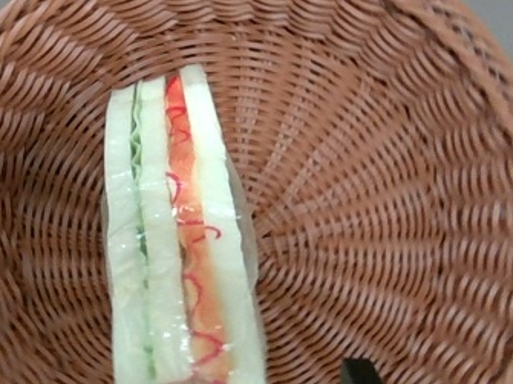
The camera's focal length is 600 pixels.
<question>Tapping the basket at (x=394, y=156) on its right edge sends it which way, toward the centre or away from the centre of the image?</question>
<answer>toward the centre</answer>
<question>If the basket at (x=394, y=156) were shoved to the right across the picture, would it head toward the edge or the middle?</question>
<answer>the edge</answer>
